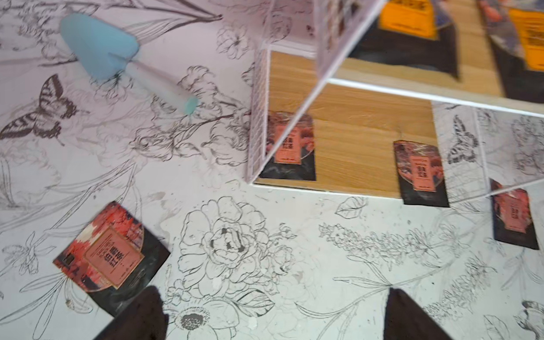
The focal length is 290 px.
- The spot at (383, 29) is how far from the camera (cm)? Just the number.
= 16.0
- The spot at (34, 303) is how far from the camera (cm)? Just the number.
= 30.2
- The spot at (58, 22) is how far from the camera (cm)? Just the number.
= 37.1
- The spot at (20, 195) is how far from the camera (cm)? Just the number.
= 31.9
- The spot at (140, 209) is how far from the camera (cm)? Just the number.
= 34.3
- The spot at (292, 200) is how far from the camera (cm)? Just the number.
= 38.6
